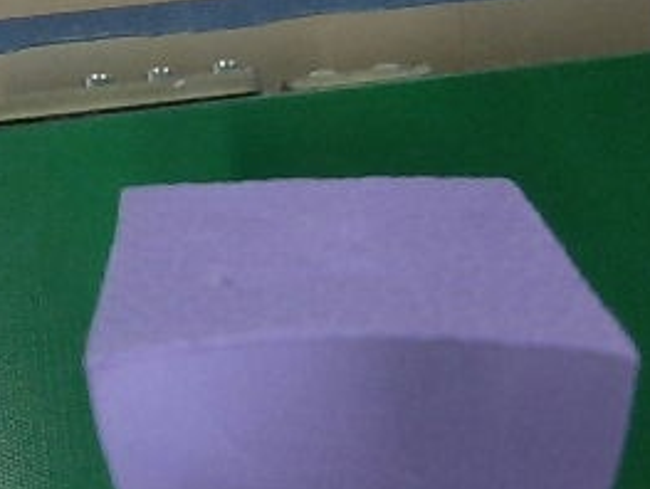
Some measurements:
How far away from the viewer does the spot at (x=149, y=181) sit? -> ~24.2 cm.
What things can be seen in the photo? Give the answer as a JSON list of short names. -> ["purple block", "green surface", "three shiny bolt heads", "beige strip", "blue strip"]
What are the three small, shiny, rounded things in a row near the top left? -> They look like the metal heads of bolts or screws.
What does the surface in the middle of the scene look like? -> It is a flat green surface with a slightly textured look.
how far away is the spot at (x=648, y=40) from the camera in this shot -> ~32.4 cm.
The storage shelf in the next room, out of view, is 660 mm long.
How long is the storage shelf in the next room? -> 660 mm
